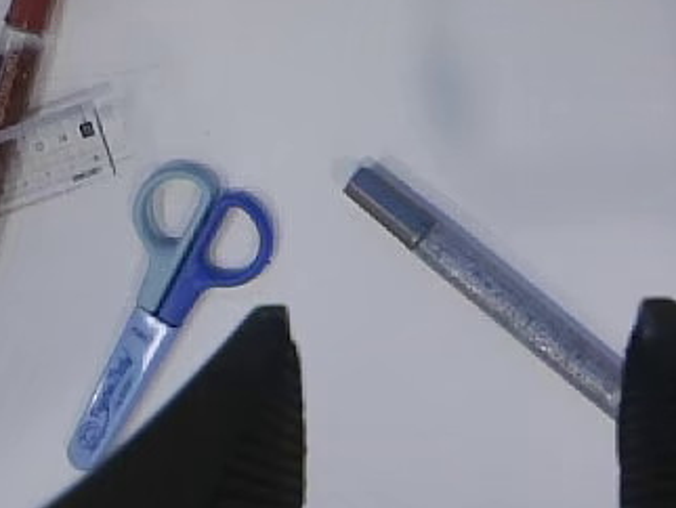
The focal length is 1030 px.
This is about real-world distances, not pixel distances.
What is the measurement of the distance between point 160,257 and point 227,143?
48 mm

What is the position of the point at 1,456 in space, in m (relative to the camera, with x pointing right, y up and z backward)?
(-0.129, -0.076, -0.435)

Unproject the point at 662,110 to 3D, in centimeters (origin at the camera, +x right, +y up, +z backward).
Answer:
(10.7, 4.7, -33.1)

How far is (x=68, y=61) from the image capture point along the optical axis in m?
0.397

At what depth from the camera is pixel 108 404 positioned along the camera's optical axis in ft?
1.340

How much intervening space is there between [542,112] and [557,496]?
134 millimetres

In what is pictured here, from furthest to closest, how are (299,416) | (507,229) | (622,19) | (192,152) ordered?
1. (192,152)
2. (507,229)
3. (622,19)
4. (299,416)

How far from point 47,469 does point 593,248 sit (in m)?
0.228

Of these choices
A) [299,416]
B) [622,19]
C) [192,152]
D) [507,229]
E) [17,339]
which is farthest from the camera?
[17,339]

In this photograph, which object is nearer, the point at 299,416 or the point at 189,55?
the point at 299,416

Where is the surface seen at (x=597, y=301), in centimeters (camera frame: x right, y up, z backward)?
(8.8, -1.7, -35.0)

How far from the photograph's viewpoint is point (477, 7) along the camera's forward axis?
0.344m

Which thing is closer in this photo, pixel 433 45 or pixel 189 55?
pixel 433 45

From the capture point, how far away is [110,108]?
15.53 inches

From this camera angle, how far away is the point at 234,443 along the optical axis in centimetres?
9.2

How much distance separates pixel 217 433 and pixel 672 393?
0.041 m

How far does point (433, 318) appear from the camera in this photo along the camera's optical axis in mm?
370

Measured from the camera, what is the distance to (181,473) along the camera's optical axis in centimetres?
8.7

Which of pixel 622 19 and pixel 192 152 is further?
pixel 192 152

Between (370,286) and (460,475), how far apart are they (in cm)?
7.4

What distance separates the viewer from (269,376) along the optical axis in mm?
103

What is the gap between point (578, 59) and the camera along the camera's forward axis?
33.6cm

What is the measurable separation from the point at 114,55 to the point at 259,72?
5.7 cm
